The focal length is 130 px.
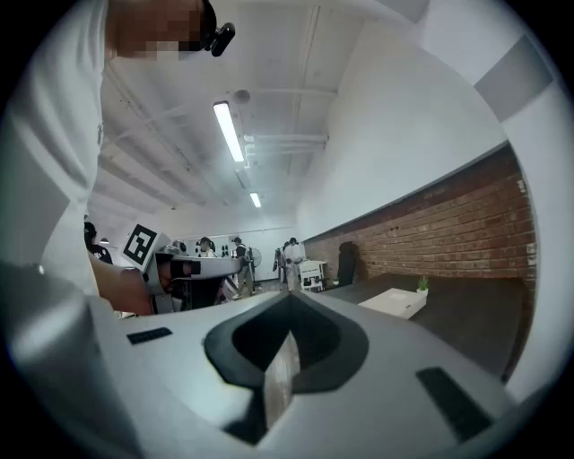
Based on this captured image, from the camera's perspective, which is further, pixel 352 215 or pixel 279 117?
pixel 279 117

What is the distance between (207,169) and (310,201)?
2762 mm

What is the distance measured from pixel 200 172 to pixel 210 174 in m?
0.265

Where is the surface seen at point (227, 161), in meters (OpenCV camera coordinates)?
(-1.507, -1.513, 2.862)

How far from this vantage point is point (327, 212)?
2.384 metres

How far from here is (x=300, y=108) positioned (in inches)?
64.63

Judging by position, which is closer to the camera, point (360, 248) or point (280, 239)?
point (360, 248)

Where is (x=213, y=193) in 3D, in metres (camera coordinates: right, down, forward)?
(-2.628, -1.092, 4.130)

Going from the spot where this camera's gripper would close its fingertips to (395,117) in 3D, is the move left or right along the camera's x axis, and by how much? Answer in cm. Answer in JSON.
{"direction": "right", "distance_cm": 81.3}

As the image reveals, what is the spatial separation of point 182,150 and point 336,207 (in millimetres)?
3225

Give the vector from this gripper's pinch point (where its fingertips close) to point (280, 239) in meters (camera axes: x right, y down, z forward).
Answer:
(-0.391, 0.487, 4.931)

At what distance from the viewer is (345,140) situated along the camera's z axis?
146.0 cm

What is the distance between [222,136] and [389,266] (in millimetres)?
3272

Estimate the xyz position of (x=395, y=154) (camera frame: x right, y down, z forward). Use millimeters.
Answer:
(823, -561, 839)

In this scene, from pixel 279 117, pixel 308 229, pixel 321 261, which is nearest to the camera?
pixel 279 117

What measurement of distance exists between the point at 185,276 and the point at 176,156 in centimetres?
337.7

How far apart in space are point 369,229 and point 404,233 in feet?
1.629

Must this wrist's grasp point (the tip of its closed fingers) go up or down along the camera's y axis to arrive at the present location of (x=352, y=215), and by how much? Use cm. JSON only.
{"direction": "up", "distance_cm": 17.8}

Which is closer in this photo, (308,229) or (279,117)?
(279,117)

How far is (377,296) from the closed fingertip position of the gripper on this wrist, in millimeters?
824

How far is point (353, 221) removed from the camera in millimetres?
1827

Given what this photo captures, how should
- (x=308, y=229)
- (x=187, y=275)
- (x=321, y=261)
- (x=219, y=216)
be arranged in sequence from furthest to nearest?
(x=219, y=216) → (x=308, y=229) → (x=321, y=261) → (x=187, y=275)

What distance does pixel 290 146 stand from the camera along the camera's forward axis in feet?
6.543

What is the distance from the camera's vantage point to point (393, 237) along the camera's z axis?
1.136 m

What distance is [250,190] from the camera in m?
3.496

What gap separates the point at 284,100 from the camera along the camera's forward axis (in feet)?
5.167

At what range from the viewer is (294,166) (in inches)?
121.39
